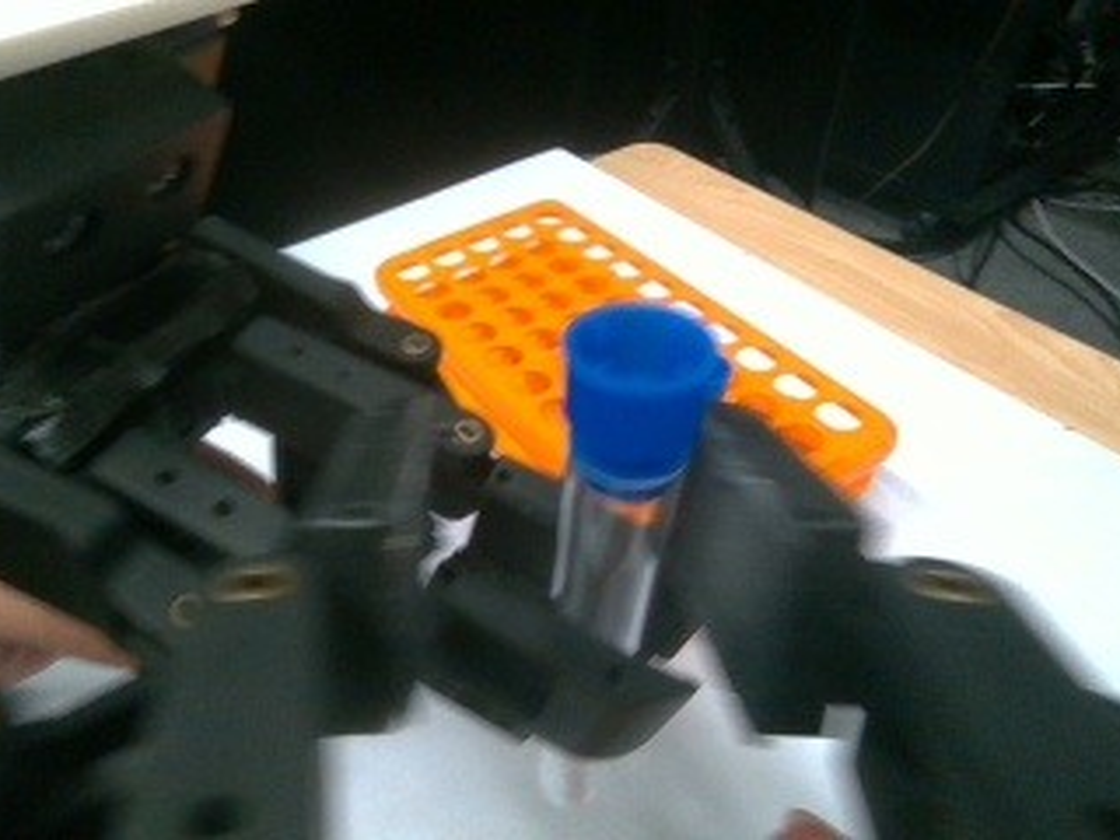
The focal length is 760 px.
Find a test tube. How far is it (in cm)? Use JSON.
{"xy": [645, 365], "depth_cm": 8.7}
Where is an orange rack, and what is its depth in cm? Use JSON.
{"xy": [498, 285], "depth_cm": 39.0}
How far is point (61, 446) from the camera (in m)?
0.089
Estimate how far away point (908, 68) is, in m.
1.323
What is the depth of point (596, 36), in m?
1.361
